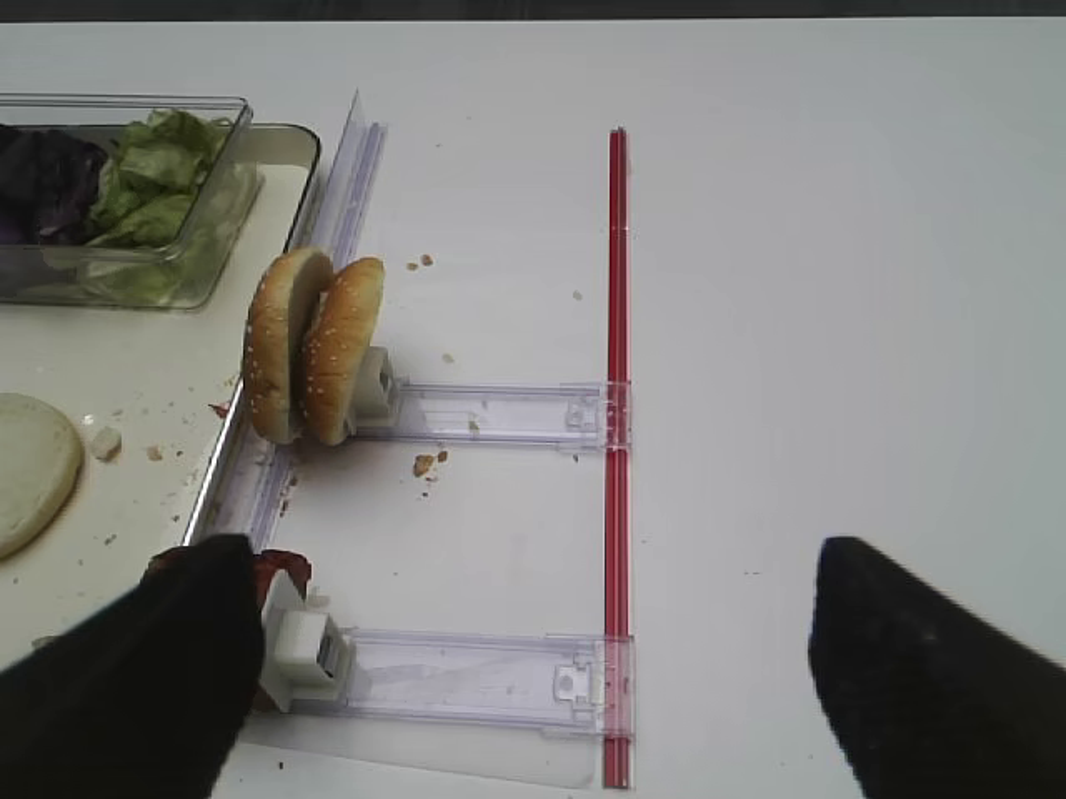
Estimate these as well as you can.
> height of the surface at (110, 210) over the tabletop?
about 2.5 centimeters
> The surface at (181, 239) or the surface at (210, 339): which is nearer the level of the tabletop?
the surface at (210, 339)
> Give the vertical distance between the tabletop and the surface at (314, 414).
about 5.4 centimeters
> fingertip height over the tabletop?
about 22.3 centimeters
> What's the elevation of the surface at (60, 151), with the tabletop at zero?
about 2.8 centimeters
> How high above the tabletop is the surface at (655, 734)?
about 0.0 centimeters
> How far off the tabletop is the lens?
about 33.8 centimeters
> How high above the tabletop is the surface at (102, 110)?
about 2.8 centimeters
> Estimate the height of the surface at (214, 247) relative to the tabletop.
about 1.6 centimeters
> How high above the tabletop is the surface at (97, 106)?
about 2.7 centimeters
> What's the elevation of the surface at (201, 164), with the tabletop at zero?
about 3.5 centimeters
